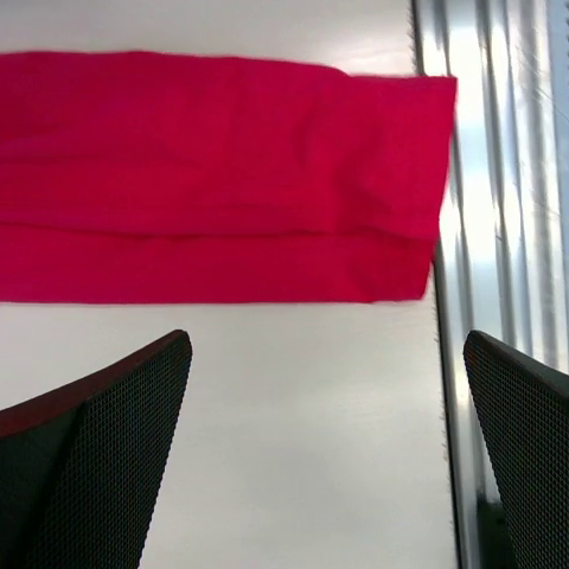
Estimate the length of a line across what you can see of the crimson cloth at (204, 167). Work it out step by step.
Actual size ≈ 16.5 cm
Edge pixels: (203, 301), (205, 57)
Apparent size = √((205 - 203)² + (301 - 57)²) = 244 px
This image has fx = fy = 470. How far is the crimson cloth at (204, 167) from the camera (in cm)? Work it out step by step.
Distance from the camera = focal length · actual size / apparent size = 470 · 16.5 / 244 = 31.8 cm
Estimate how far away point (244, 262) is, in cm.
32.3
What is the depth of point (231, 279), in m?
0.325
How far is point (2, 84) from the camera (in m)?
0.305
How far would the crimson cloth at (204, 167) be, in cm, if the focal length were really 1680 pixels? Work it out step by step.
Distance from the camera = focal length · actual size / apparent size = 1680 · 16.5 / 244 = 113.6 cm
